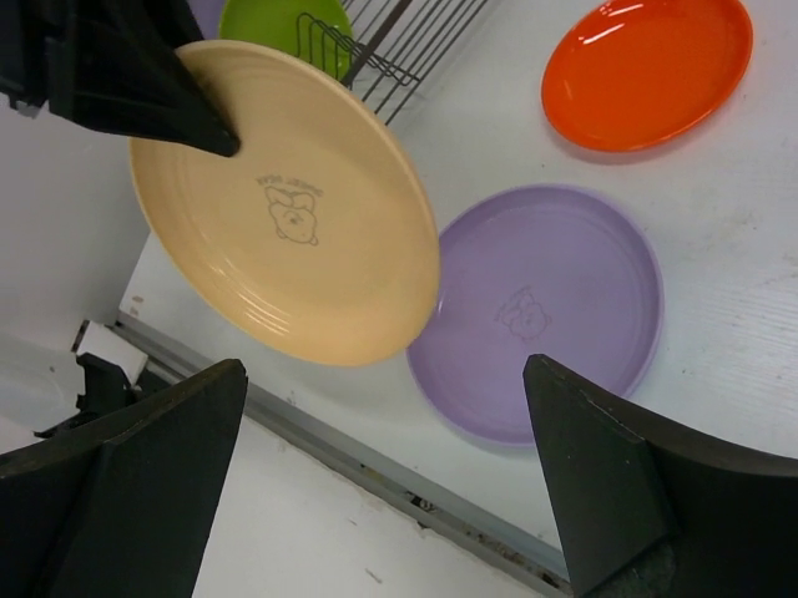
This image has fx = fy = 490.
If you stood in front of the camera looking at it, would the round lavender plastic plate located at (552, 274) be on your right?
no
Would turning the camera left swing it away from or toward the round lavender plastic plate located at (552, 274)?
away from
